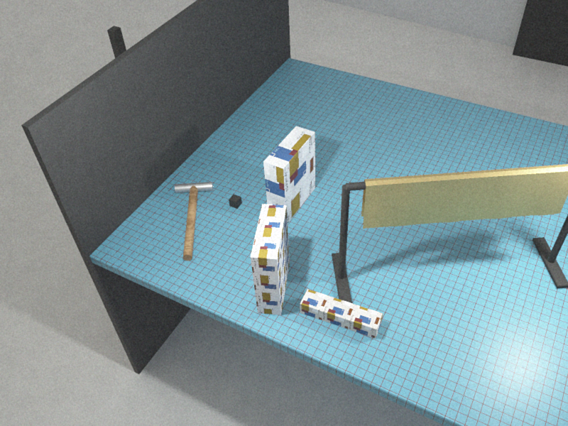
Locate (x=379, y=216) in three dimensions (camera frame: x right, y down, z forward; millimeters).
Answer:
(212, 7, 1243)

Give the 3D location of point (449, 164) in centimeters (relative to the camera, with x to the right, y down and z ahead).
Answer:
(50.3, -14.8, 171.0)

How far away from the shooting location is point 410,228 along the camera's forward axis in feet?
5.018

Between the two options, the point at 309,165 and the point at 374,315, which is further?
the point at 309,165

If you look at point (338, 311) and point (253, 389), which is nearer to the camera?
point (338, 311)

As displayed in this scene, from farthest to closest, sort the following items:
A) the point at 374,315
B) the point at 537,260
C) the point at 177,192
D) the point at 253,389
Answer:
1. the point at 253,389
2. the point at 177,192
3. the point at 537,260
4. the point at 374,315

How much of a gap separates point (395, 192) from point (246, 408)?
1.010 m

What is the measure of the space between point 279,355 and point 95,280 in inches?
28.39

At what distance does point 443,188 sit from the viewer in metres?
1.198

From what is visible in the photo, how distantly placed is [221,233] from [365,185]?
512mm

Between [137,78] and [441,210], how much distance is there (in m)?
0.833

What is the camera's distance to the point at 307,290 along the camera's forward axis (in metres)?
1.351

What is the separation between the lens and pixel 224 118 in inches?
75.03

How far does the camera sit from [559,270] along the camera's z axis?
54.86 inches

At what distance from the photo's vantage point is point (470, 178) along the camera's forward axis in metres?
1.183

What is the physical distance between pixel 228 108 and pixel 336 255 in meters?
0.723

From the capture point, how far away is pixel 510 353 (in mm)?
1253

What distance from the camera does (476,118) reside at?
73.55 inches

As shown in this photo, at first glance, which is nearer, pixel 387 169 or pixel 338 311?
pixel 338 311

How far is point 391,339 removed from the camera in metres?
1.289

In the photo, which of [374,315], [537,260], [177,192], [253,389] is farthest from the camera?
[253,389]

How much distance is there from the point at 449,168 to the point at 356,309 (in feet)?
2.056

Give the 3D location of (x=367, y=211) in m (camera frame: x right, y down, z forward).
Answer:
(0.183, -0.002, 1.232)
